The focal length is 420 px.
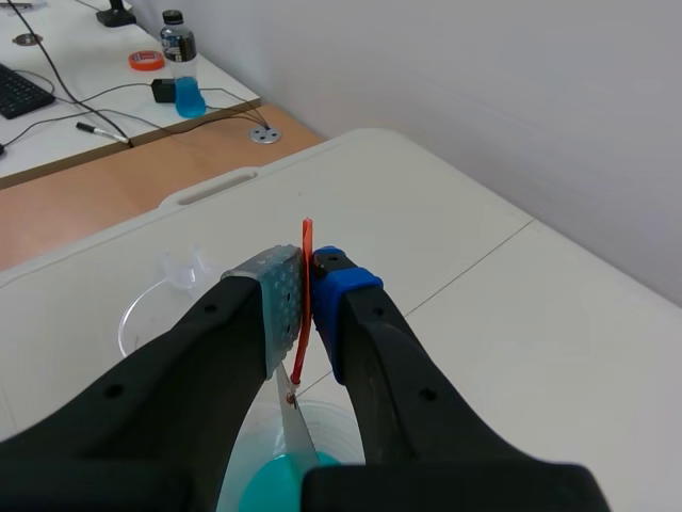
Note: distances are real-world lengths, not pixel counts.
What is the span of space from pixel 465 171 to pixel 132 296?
1.843ft

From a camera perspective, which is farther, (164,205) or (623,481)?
(164,205)

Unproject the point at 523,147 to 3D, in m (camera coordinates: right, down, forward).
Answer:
(0.267, -0.160, 0.627)

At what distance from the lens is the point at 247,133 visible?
97.0 centimetres

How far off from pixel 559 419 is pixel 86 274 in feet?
1.46

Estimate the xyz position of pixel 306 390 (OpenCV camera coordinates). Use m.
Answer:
(-0.034, 0.113, 0.342)

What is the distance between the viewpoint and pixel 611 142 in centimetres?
53.3

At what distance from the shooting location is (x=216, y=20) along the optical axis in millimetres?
1087

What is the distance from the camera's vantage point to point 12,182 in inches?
31.45

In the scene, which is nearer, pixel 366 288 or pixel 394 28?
pixel 366 288

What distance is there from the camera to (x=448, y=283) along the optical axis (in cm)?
42.9

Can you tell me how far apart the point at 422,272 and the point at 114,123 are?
0.85 m

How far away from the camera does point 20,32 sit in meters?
1.23

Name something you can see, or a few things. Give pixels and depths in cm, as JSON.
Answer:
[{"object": "bottle", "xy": [182, 66], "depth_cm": 90.7}]

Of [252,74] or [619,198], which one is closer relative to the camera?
[619,198]

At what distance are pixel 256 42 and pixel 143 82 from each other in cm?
32.8

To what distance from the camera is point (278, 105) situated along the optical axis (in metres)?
1.06

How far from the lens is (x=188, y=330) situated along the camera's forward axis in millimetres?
79
